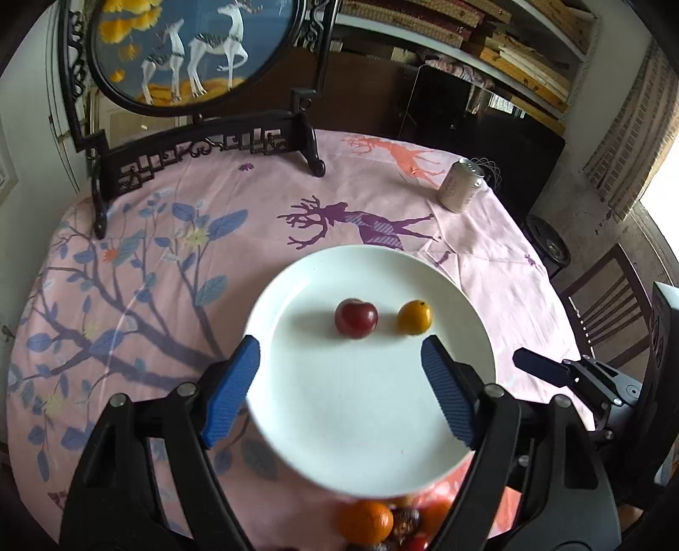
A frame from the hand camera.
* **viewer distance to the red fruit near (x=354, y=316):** 9.1 inches
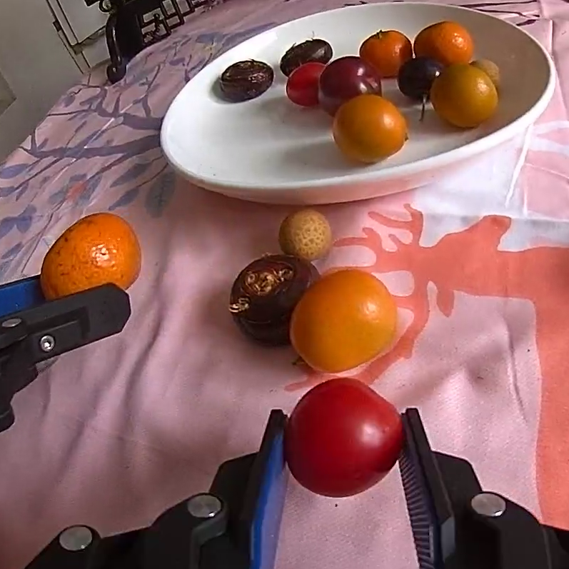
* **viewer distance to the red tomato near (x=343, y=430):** 4.1 inches
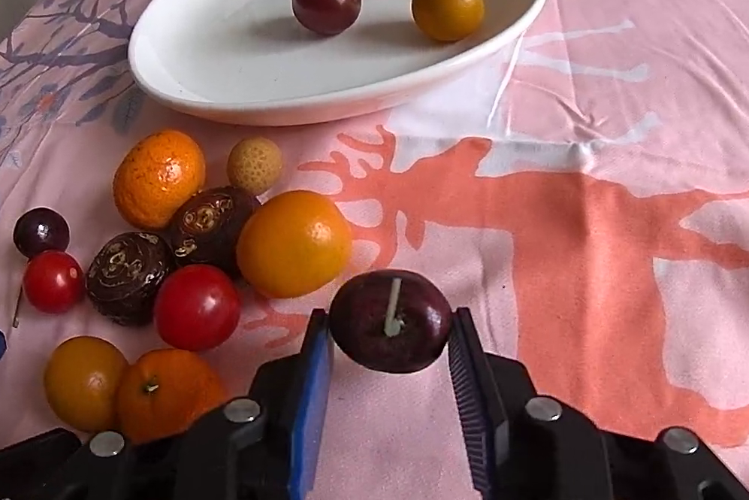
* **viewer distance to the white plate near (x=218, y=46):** 10.5 inches
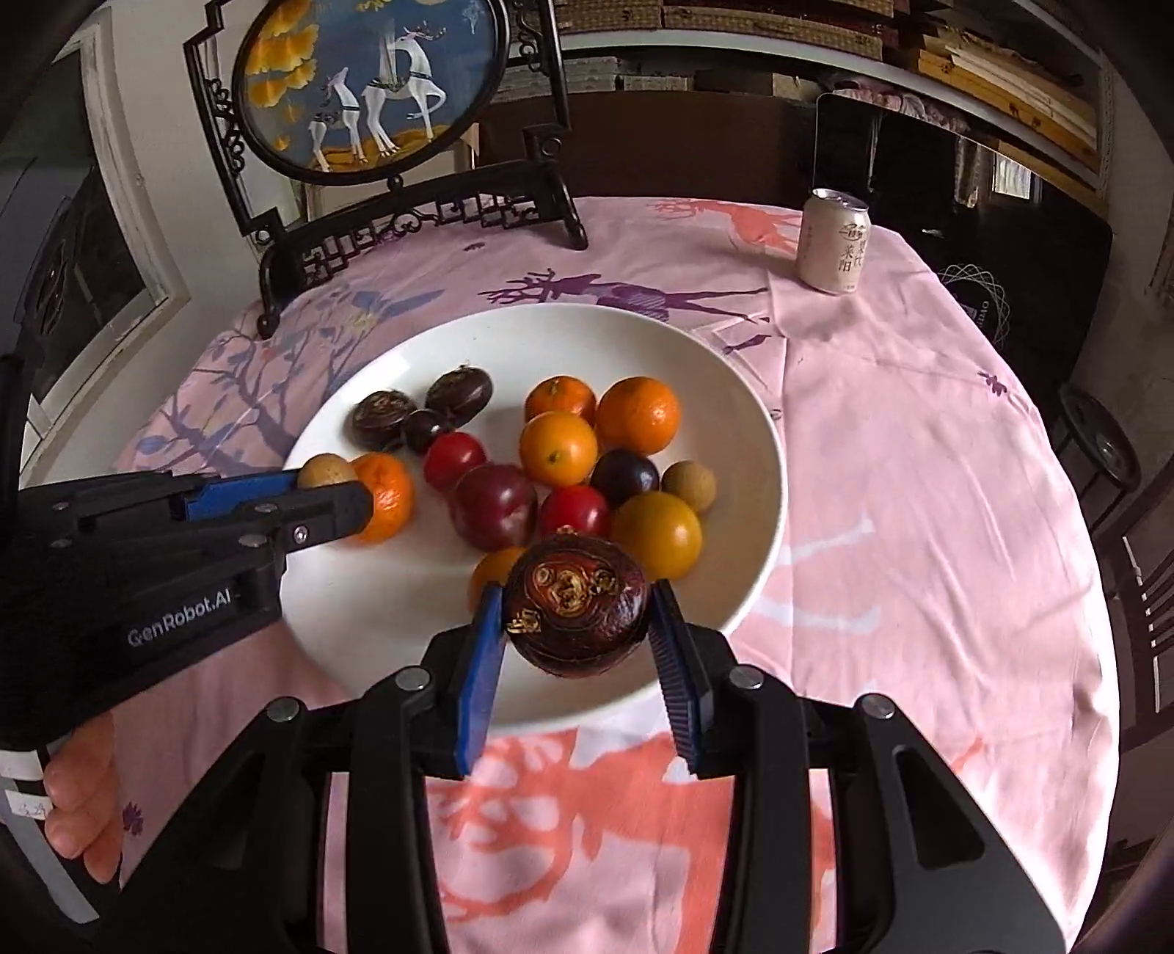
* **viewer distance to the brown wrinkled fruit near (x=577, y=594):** 4.4 inches
